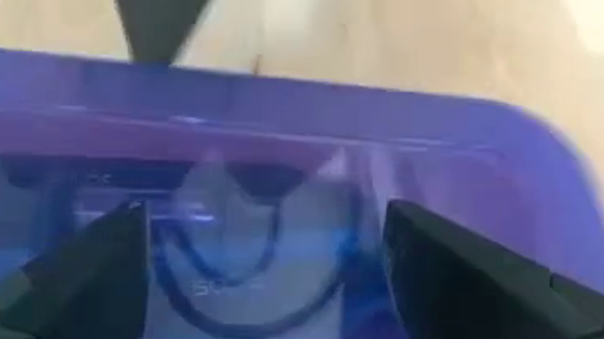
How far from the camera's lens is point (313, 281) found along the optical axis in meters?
0.167

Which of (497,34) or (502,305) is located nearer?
(502,305)

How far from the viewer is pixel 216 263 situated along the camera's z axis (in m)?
0.163

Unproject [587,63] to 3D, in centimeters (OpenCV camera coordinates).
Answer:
(11.7, -4.4, 24.7)

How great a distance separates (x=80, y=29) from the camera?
19.7 centimetres

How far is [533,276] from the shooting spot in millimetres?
79

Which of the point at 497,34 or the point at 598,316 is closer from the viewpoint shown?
the point at 598,316

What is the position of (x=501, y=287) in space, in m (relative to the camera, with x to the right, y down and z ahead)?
(0.025, 0.015, 0.076)

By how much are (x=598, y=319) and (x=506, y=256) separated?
18mm

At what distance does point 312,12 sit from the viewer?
0.229 meters

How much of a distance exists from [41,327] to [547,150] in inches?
7.72

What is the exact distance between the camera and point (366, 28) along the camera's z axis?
23.1 centimetres

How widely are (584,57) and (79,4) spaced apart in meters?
0.210

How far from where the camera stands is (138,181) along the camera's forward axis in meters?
0.170

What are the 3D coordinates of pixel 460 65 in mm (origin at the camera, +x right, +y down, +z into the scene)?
(62, -42, 230)

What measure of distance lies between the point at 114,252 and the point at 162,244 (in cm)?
8.3

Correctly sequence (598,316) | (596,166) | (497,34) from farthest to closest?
(497,34)
(596,166)
(598,316)

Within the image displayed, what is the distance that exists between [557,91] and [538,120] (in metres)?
0.022

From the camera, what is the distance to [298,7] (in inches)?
9.01

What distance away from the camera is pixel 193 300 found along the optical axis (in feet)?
0.509

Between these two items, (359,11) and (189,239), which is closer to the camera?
(189,239)

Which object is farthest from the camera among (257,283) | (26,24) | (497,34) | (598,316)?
(497,34)

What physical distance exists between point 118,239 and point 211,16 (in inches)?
5.98
